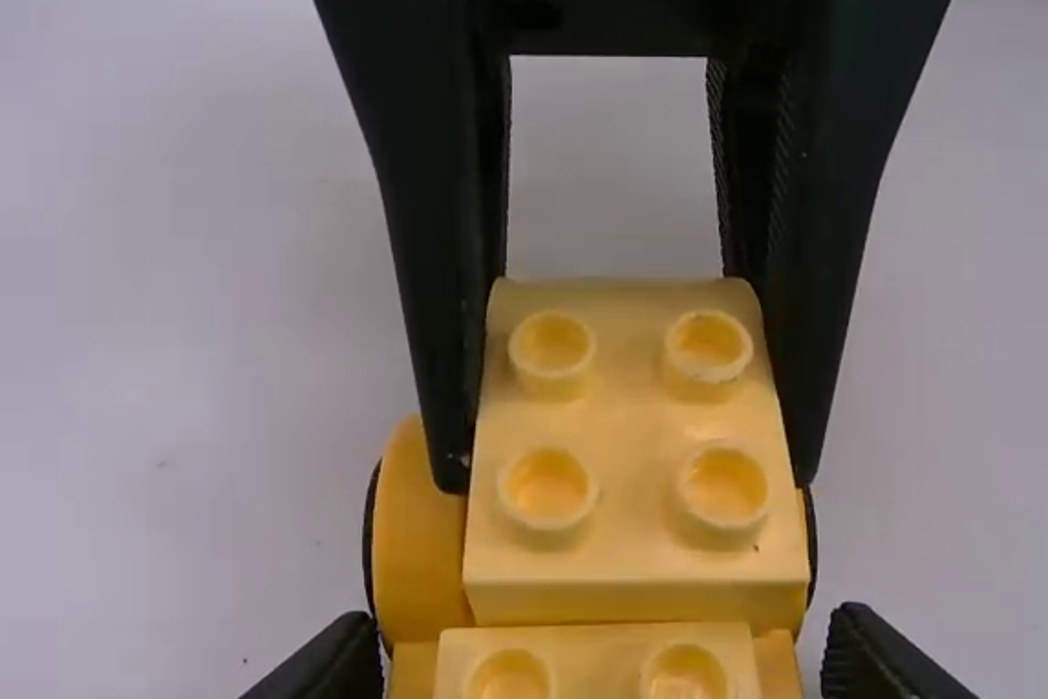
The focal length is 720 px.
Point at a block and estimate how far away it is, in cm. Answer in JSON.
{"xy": [631, 498], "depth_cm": 7.0}
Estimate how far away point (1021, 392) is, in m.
0.144
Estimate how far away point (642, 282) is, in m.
0.086
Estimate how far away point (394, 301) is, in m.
0.160
